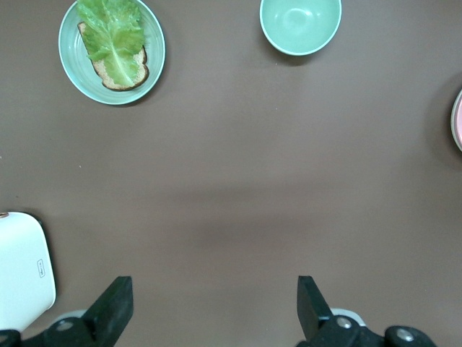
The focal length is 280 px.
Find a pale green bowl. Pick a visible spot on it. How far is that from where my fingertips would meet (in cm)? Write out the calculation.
Where the fingertips would meet: pixel (215, 282), depth ~ 16.4 cm
Pale green bowl: pixel (299, 27), depth ~ 50.2 cm
Forward = object depth - fingertip depth = 50.2 - 16.4 = 33.8 cm
Right of the fingertips ~ 12.9 cm
Down from the fingertips ~ -33.2 cm
Straight-line distance = sqrt(forward**2 + right**2 + down**2) = sqrt(33.8**2 + 12.9**2 + (-33.2)**2) = 49.1 cm
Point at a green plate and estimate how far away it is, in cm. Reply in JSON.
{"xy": [77, 65], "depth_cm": 53.0}
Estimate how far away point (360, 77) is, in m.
0.522
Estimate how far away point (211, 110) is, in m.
0.544
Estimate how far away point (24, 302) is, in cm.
52.5
